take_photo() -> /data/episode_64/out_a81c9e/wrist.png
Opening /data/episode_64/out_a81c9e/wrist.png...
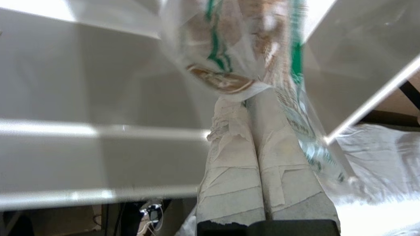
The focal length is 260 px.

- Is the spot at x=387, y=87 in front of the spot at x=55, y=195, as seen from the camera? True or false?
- false
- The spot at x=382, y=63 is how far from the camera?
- about 28.1 centimetres
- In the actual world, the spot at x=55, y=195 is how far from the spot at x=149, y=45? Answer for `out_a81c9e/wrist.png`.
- about 19.9 centimetres
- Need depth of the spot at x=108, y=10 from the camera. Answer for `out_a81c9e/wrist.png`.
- about 30.5 centimetres
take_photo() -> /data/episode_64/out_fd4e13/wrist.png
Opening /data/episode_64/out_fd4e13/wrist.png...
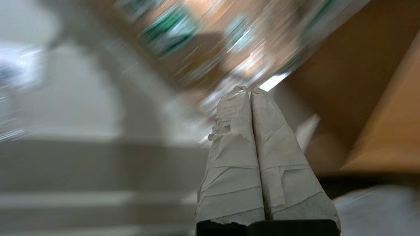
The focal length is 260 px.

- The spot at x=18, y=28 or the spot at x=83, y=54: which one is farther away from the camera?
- the spot at x=83, y=54
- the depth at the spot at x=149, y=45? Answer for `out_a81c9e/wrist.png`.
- about 33.4 centimetres
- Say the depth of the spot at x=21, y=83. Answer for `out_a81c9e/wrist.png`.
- about 25.1 centimetres
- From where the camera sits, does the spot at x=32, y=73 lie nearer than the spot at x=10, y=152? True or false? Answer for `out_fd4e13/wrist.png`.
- true
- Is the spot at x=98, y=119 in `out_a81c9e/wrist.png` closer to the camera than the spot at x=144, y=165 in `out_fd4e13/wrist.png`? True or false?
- true
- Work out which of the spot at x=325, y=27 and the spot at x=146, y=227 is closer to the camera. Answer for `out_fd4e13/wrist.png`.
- the spot at x=325, y=27
